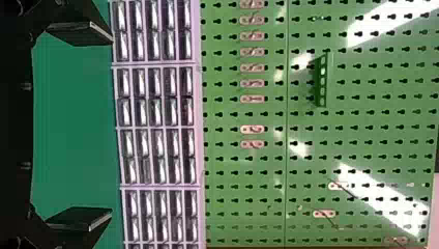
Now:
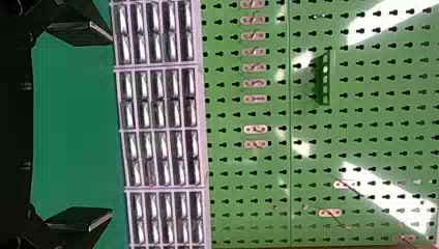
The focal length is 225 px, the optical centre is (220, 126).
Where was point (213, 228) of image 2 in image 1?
[208, 227]
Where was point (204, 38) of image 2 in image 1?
[203, 37]
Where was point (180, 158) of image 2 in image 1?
[176, 156]
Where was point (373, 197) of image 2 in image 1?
[366, 199]
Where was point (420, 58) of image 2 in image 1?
[417, 63]
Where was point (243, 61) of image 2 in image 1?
[242, 61]
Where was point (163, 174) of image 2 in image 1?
[158, 172]
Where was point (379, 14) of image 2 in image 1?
[377, 17]
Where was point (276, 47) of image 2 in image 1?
[275, 47]
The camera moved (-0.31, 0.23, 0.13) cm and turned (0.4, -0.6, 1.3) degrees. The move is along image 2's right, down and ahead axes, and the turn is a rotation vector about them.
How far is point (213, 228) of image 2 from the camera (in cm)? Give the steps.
Match in image 1: (208, 227)
Lens distortion: small
Without the rotation = (208, 227) rotated by (-0.4, 0.6, -1.3) degrees = (213, 229)
Disparity in y = 229 - 228 = 1 px, too small to triangulate
Depth ≈ 78.5 cm
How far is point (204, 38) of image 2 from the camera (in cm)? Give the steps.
Match in image 1: (203, 37)
Lens distortion: small
Without the rotation = (203, 37) rotated by (-0.4, 0.6, -1.3) degrees = (203, 39)
Disparity in x = 203 - 204 = -1 px, too small to triangulate
Depth ≈ 72.1 cm
